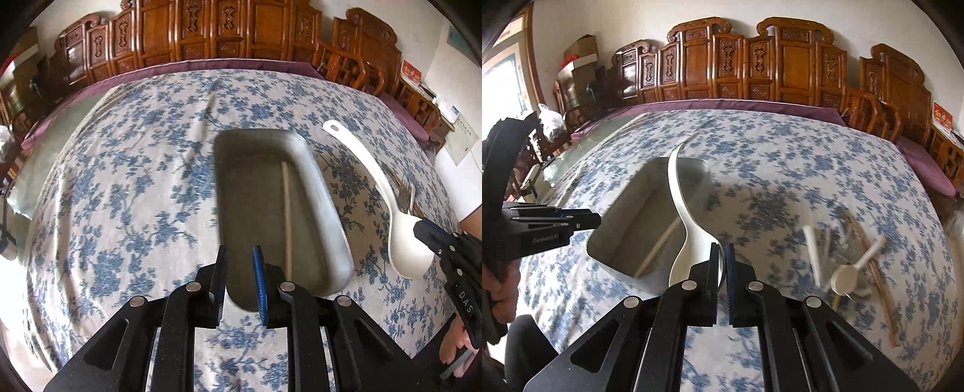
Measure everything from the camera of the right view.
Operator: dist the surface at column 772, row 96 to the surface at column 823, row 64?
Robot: 436mm
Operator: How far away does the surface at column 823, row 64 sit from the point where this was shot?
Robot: 794mm
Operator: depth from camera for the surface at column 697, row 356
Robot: 144mm
